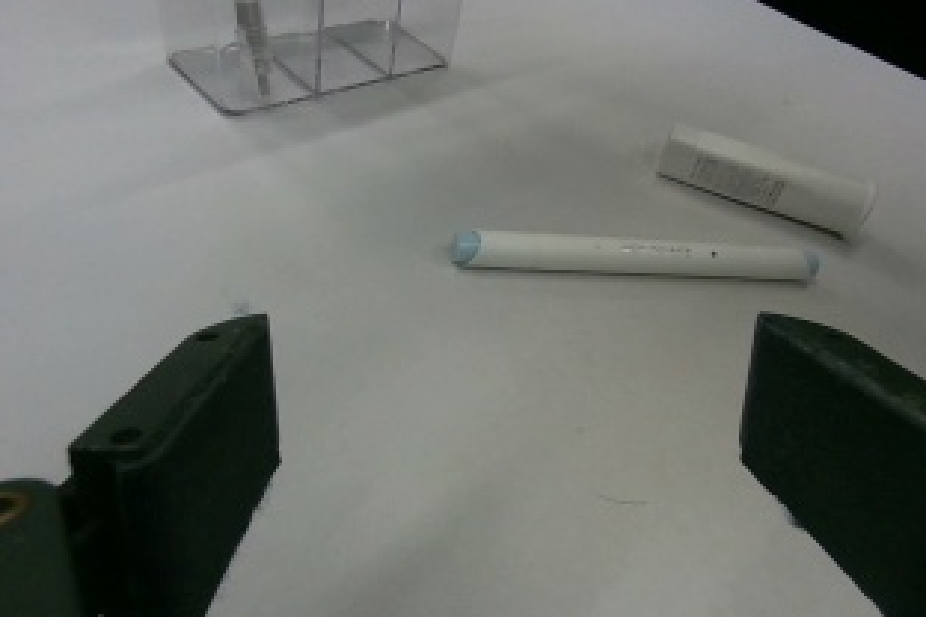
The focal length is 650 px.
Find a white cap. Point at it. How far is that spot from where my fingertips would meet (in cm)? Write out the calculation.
Where the fingertips would meet: pixel (514, 348), depth ≈ 11.4 cm
White cap: pixel (767, 179), depth ≈ 27.9 cm
Ahead = object depth - fingertip depth = 27.9 - 11.4 = 16.5 cm
Right of the fingertips ≈ 12.4 cm
Down from the fingertips ≈ -6.3 cm
Straight-line distance = √(ahead² + right² + down²) = √(16.5² + 12.4² + (-6.3)²) = 21.6 cm
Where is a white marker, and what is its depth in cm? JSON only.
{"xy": [633, 253], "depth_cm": 23.5}
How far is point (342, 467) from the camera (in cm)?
16.4
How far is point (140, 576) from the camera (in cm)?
6.5
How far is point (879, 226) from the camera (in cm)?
30.3
